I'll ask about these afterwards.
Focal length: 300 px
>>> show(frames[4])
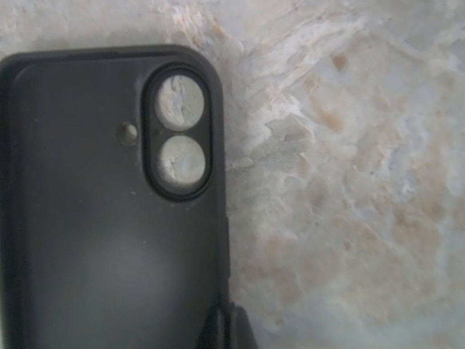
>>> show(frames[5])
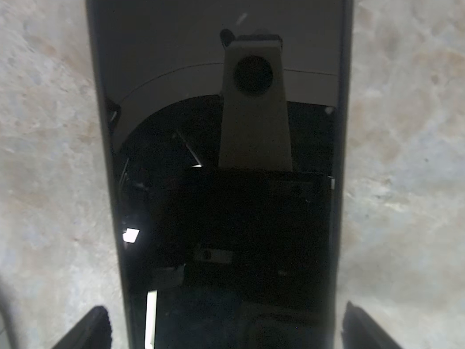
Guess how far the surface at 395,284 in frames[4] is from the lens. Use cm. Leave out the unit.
10.1
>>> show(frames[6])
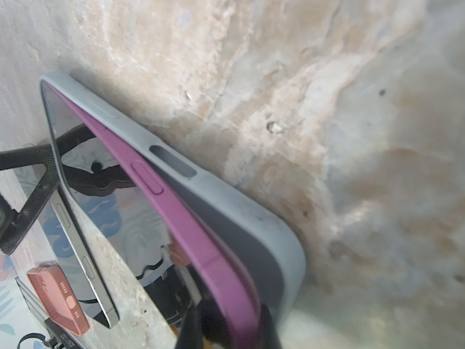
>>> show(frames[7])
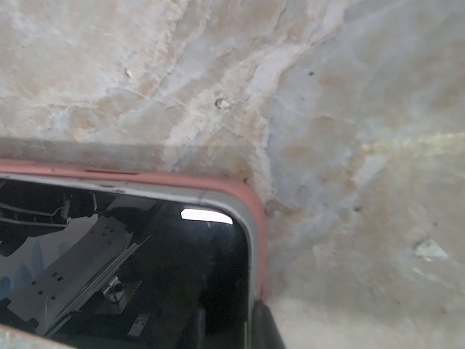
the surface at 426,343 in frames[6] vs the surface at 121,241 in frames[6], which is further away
surface at 121,241 in frames[6]
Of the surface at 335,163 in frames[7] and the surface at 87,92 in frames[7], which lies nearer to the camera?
surface at 335,163 in frames[7]
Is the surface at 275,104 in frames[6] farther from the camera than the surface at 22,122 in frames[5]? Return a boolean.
False
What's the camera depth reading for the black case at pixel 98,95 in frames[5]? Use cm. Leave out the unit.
9.6
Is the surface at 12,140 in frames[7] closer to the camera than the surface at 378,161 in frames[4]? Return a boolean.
False
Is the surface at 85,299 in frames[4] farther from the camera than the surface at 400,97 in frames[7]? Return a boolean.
True
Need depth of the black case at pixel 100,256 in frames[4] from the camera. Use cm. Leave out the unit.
10.4
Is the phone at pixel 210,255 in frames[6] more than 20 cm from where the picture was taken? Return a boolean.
False
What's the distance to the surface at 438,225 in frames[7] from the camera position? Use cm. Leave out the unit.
9.4
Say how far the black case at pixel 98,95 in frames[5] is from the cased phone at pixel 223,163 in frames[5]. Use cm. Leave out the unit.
4.6
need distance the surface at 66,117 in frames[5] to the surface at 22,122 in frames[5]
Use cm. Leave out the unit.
1.7
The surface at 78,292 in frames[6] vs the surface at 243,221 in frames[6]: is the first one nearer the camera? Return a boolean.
False
